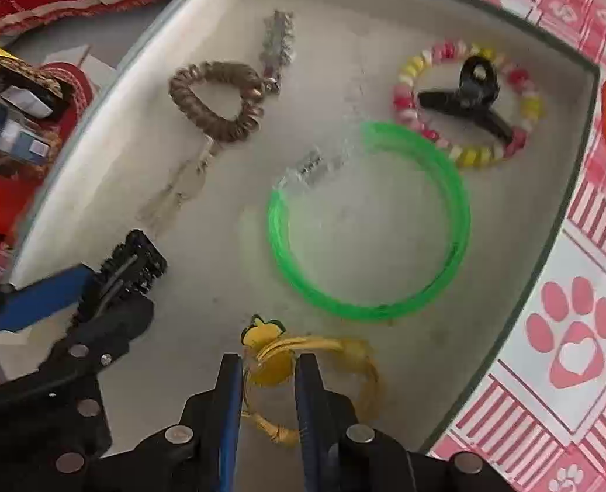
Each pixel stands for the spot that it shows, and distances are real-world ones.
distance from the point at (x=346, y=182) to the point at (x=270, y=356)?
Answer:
7.5 cm.
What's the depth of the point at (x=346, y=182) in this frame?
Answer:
14.7 cm.
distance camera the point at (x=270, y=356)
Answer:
12.4 cm.
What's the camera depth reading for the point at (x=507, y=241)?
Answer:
12.4 cm.
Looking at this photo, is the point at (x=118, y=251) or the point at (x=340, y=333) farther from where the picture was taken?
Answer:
The point at (x=118, y=251).
